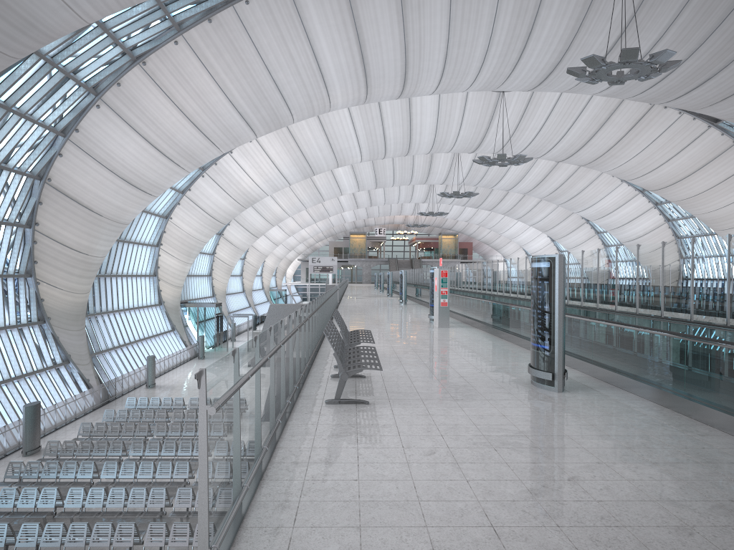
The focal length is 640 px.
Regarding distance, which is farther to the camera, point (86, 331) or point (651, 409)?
point (86, 331)

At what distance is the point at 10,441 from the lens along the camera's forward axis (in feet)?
76.5

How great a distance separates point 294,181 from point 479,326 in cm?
3489

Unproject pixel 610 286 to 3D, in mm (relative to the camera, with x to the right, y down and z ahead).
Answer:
(5116, 249, 13364)

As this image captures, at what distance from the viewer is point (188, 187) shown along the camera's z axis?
45.3 meters

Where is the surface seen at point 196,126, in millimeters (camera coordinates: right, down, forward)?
(-7968, -6932, 29627)

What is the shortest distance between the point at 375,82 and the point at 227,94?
7415mm

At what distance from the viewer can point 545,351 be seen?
8.82m

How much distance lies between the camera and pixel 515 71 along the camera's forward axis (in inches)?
1267

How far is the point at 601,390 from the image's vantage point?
8.81 meters

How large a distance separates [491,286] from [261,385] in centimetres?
1985

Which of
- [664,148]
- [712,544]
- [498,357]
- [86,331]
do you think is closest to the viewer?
[712,544]

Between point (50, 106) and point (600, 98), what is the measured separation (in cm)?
3472

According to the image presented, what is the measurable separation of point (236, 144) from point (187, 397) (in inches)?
540

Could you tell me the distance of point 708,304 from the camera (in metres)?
9.68

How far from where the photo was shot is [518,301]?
19696mm

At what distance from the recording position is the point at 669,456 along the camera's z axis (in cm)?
558

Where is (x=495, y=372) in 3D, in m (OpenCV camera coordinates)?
(2.12, 1.60, 10.46)

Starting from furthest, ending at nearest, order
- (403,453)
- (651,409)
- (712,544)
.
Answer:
(651,409) > (403,453) > (712,544)

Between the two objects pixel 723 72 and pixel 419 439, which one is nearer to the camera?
pixel 419 439

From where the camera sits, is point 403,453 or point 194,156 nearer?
point 403,453

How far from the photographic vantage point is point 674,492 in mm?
4650

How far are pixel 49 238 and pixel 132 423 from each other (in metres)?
10.6
